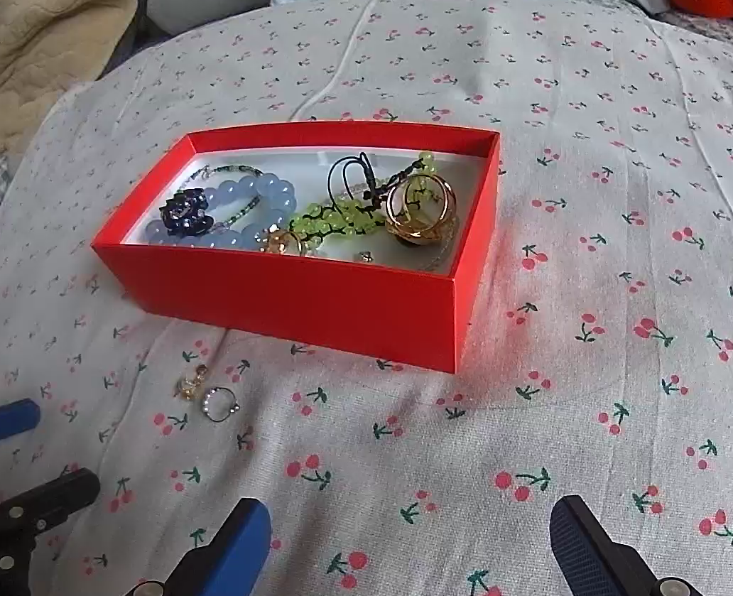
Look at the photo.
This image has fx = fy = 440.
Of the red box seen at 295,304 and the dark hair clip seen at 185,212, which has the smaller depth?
The red box
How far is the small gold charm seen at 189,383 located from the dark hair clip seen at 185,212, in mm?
~80 millimeters
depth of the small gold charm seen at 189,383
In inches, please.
~7.5 inches
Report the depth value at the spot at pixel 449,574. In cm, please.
~11.8 centimeters
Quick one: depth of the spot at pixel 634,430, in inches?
~5.2 inches
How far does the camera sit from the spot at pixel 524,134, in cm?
~24.4 centimeters
